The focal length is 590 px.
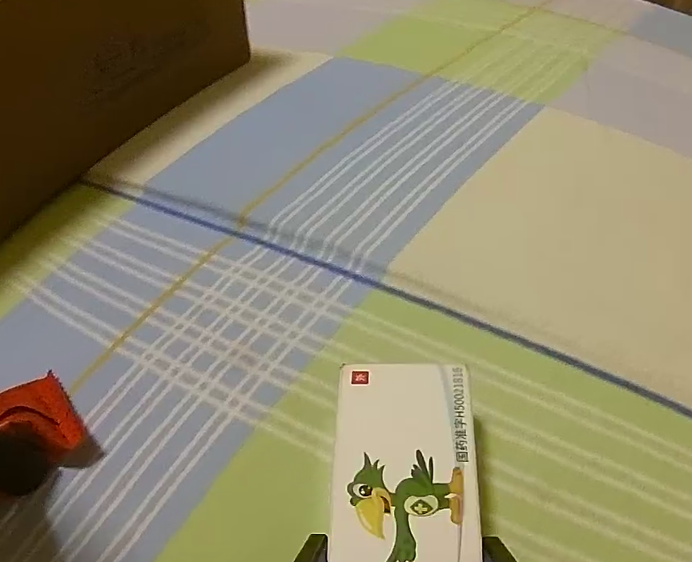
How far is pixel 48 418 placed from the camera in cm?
18.3

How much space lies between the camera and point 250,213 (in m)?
0.275

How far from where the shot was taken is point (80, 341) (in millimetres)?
230

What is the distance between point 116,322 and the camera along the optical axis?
0.235 metres

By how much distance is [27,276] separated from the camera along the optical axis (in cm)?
26.5

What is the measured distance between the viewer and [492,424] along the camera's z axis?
18.6cm

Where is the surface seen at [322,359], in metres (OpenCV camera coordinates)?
(-0.008, 0.027, 0.212)

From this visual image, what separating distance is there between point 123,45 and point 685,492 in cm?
34.1

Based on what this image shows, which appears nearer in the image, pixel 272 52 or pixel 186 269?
pixel 186 269

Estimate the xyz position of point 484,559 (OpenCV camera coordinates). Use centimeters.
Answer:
(2.9, 5.8, 11.4)

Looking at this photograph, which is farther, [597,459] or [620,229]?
[620,229]

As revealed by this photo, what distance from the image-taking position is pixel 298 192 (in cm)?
28.3

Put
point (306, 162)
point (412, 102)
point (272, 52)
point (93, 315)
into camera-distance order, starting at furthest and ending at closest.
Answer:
point (272, 52) > point (412, 102) > point (306, 162) > point (93, 315)

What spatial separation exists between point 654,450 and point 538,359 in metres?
0.052

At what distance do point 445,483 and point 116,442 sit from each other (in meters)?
0.122

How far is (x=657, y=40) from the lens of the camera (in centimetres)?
41.2

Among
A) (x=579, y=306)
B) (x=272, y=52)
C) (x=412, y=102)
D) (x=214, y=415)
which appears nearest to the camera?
(x=214, y=415)

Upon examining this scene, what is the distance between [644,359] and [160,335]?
18.4 centimetres

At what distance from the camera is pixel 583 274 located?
0.231 metres

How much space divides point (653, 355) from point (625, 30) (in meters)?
0.343

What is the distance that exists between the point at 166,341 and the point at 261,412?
54 millimetres

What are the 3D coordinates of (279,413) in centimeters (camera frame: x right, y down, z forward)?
(-2.3, 4.4, 19.6)

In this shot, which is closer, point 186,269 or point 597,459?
point 597,459
